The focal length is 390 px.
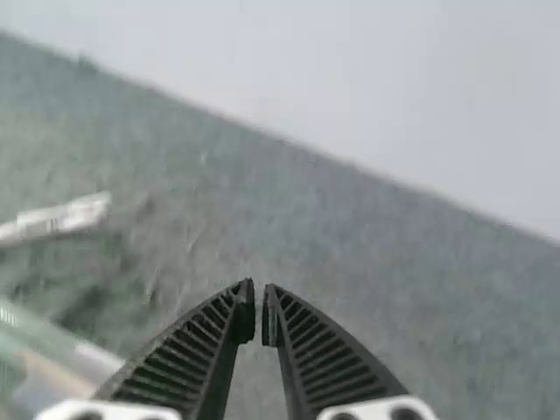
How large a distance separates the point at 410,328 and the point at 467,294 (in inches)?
3.21

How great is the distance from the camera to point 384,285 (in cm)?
35.6

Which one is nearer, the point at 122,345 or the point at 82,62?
the point at 122,345

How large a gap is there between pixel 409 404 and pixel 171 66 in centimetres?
53.4

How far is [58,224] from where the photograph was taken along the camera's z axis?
325 millimetres

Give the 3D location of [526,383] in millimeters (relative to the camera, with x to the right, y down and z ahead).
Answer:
(188, 137, 312)

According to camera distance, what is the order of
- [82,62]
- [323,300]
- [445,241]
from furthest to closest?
[82,62] → [445,241] → [323,300]

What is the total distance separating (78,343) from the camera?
0.848ft

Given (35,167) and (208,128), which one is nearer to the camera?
(35,167)

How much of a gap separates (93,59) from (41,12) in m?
0.092

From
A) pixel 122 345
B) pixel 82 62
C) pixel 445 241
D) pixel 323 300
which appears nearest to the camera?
pixel 122 345

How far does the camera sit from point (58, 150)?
391mm

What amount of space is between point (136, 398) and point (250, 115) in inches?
18.55

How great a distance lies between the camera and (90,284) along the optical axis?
292 mm

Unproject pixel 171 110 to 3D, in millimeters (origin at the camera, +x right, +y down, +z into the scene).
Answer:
(-147, -125, 496)

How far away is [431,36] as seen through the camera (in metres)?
0.403

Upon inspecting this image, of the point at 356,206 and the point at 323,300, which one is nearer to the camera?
the point at 323,300

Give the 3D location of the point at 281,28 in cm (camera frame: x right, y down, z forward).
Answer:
(-0.8, -21.0, 45.6)

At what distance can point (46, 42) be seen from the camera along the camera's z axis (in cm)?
56.7

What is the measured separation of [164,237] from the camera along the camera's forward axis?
13.36 inches

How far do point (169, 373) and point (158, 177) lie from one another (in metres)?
0.332

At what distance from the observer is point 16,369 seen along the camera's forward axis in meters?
0.239

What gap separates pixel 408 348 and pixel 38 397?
0.835 feet
